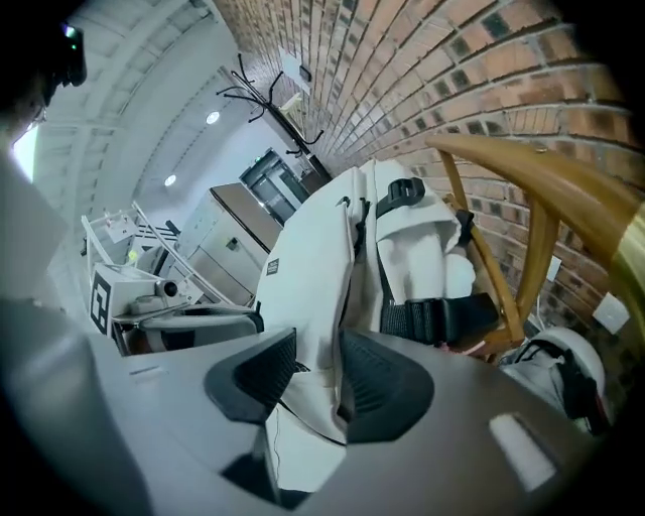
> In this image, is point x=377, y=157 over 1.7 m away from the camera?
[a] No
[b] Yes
[a] No
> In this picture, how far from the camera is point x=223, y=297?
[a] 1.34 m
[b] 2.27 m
[a] 1.34 m
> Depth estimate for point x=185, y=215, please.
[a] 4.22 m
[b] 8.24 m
[a] 4.22 m
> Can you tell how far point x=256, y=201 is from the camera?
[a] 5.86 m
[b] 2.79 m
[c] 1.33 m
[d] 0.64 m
[b] 2.79 m
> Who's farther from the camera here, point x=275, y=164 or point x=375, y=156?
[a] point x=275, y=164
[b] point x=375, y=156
[a] point x=275, y=164
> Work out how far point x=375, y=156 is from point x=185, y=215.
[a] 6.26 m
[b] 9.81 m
[a] 6.26 m
